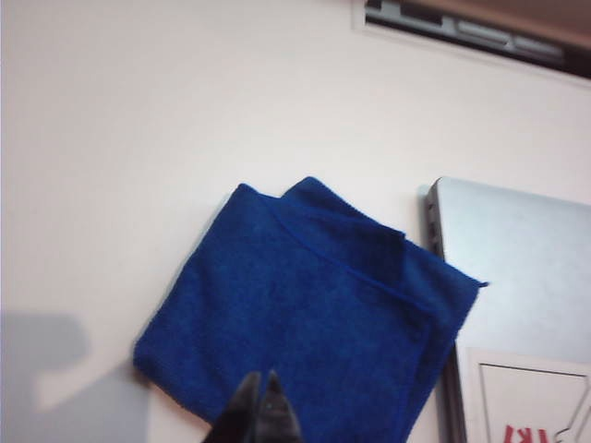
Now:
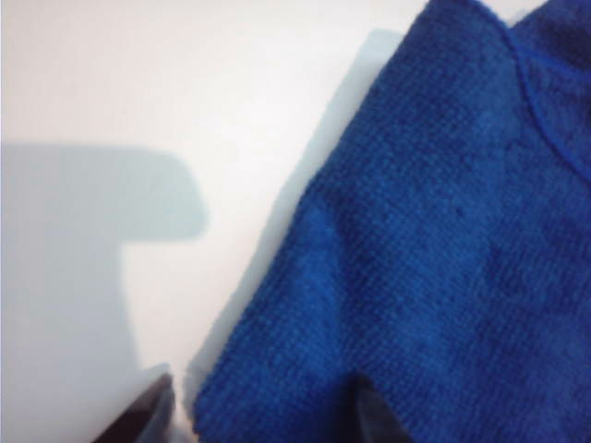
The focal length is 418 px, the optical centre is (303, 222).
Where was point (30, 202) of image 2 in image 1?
[67, 275]
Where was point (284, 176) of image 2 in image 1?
[182, 258]
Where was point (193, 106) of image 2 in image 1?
[140, 231]
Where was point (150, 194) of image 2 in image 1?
[120, 269]
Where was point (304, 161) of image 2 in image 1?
[191, 251]
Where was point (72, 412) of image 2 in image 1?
[83, 361]
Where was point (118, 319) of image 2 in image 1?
[105, 322]
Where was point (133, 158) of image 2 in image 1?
[113, 254]
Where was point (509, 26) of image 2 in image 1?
[289, 188]
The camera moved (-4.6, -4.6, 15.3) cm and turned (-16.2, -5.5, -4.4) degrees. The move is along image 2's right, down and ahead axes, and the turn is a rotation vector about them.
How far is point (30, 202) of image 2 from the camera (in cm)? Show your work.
In image 1: (67, 275)
Lens distortion: small
Corrected for the turn = (67, 275) rotated by (16.2, 5.5, 4.4) degrees = (117, 140)
Parallax in x = 117 - 30 = 87 px
Pixels from centre = 117 - 303 = -186 px
Depth = (focal length × move right - pixels from centre × move ahead) / parallax = (418 × (-4.6) - (-186) × 15.3) / 87 = (-1922.8 - (-2845.8)) / 87 = 923 / 87 = 10.6 cm
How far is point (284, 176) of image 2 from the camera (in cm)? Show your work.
In image 1: (182, 258)
Lens distortion: small
Corrected for the turn = (182, 258) rotated by (16.2, 5.5, 4.4) degrees = (225, 131)
Parallax in x = 225 - 284 = -59 px
Pixels from centre = 225 - 303 = -78 px
Depth = (focal length × move right - pixels from centre × move ahead) / parallax = (418 × (-4.6) - (-78) × 15.3) / (-59) = (-1922.8 - (-1193.4)) / (-59) = -729.4 / (-59) = 12.4 cm
